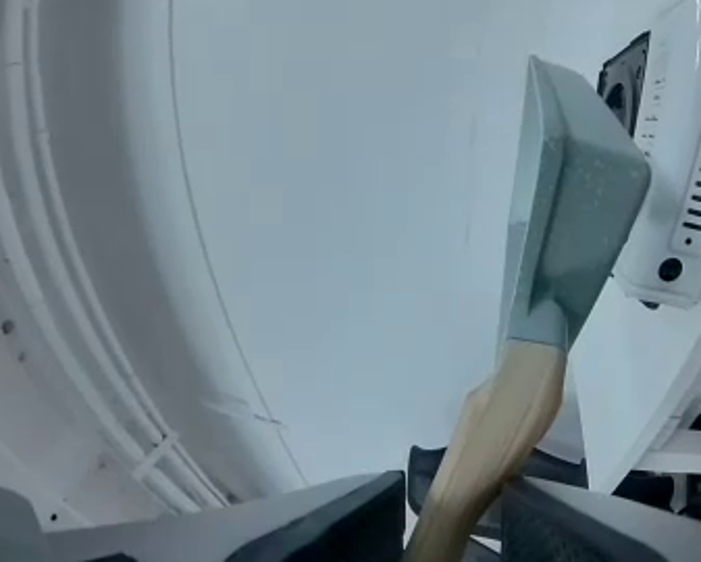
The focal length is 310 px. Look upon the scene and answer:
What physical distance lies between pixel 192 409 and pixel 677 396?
2862 millimetres

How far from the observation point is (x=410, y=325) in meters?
1.092

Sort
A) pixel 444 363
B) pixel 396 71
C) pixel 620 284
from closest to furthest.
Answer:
pixel 620 284
pixel 396 71
pixel 444 363

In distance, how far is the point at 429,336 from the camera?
1.076 m

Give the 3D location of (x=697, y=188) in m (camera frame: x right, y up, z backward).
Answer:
(0.247, 0.083, -0.140)

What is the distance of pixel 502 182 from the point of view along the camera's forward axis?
746mm

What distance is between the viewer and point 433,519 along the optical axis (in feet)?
0.294

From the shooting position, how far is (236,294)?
1.455 m

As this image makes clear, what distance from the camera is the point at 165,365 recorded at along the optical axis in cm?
221.5

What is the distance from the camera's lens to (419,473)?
40.92 inches

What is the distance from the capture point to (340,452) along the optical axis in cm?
176.2

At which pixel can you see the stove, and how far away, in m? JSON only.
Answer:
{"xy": [699, 134], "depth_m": 0.127}

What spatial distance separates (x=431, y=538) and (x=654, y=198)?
280 millimetres

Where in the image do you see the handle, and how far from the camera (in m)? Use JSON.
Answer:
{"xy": [452, 519], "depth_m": 0.087}

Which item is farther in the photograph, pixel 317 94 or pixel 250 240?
pixel 250 240

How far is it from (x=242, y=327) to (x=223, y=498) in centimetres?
186.6

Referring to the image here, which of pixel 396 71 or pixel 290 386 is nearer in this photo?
pixel 396 71

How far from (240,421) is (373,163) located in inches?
77.17

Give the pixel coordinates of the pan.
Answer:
[568, 196]

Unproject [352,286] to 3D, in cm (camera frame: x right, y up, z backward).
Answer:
(0.6, -1.8, -113.1)
